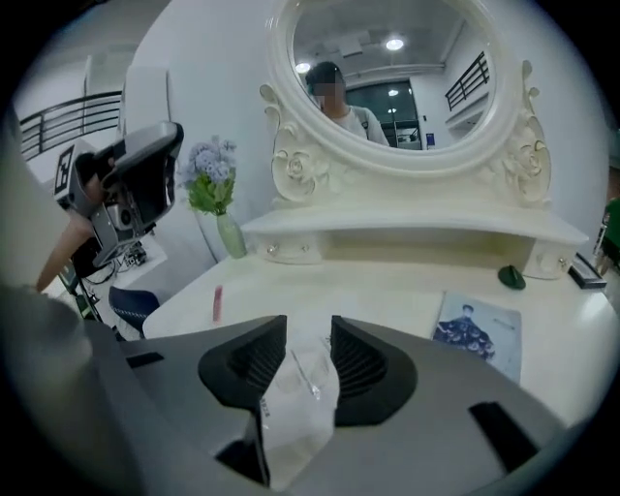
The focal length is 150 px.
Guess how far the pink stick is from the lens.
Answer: about 0.232m
